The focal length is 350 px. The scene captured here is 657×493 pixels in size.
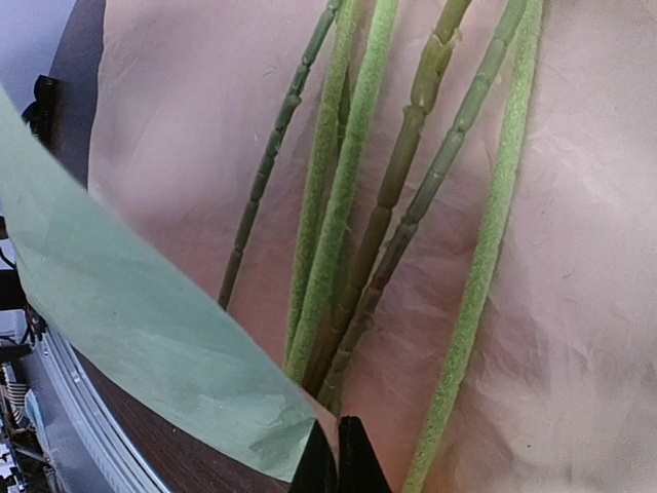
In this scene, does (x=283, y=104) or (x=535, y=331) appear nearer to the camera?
(x=535, y=331)

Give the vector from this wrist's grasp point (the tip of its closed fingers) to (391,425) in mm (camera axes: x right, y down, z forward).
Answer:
(20, 11, 22)

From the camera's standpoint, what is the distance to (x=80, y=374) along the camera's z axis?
285 mm

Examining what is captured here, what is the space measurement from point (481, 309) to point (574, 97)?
2.85 inches

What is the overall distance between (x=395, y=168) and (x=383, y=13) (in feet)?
0.200

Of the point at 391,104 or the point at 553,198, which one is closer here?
the point at 553,198

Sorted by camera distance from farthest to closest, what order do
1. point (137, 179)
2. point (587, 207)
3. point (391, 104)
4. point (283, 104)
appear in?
point (137, 179)
point (283, 104)
point (391, 104)
point (587, 207)

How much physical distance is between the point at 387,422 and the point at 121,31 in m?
0.359

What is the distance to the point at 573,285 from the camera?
0.085 m

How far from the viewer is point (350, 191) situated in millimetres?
120

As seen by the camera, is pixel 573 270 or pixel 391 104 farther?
pixel 391 104

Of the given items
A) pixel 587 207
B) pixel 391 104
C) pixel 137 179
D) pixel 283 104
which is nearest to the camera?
pixel 587 207

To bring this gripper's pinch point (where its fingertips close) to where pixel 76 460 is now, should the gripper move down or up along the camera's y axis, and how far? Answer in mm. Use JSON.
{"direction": "down", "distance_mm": 261}

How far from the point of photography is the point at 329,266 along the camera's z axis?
12.4 centimetres

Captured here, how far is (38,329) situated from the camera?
0.355 metres

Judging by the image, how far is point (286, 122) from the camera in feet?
0.441

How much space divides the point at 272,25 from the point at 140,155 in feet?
0.397

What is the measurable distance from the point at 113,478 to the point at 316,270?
14.13 inches

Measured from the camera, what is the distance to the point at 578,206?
0.275ft

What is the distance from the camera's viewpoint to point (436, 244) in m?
0.107

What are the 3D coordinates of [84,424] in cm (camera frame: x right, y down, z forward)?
(-28.5, 20.6, 29.0)

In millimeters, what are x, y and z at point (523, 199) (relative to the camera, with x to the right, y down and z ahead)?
(56, -13, 93)

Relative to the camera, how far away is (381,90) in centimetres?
11.3

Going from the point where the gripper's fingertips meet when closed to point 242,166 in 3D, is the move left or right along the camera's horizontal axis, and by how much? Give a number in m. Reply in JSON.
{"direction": "left", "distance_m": 0.042}

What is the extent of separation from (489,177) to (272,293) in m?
0.093

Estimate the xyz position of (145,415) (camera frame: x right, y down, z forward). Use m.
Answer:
(-0.139, 0.126, 0.210)

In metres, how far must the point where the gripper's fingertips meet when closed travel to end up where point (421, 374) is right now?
0.034
